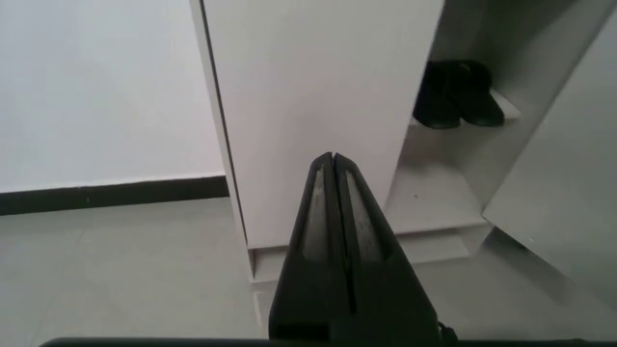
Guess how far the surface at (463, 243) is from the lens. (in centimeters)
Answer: Somewhere near 78.8 cm.
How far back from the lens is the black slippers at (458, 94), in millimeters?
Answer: Roughly 581 mm from the viewpoint.
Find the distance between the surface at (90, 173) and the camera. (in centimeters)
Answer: Close to 78.7 cm.
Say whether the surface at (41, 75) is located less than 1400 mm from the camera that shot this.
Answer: Yes.
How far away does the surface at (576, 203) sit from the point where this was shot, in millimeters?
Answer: Estimated at 513 mm.
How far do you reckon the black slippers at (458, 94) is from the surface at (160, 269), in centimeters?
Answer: My estimate is 73.8 cm.
